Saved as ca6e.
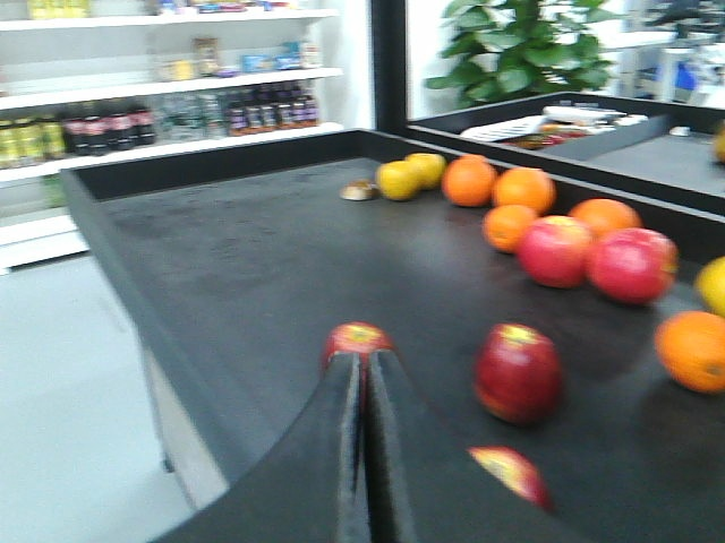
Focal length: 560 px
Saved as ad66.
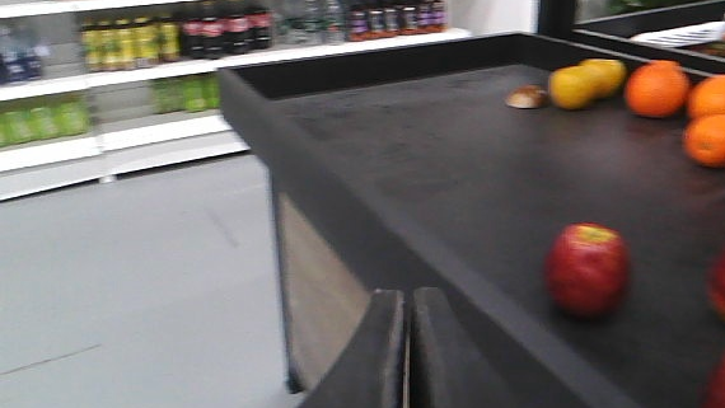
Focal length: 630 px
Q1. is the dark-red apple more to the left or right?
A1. right

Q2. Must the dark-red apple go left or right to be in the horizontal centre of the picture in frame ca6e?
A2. left

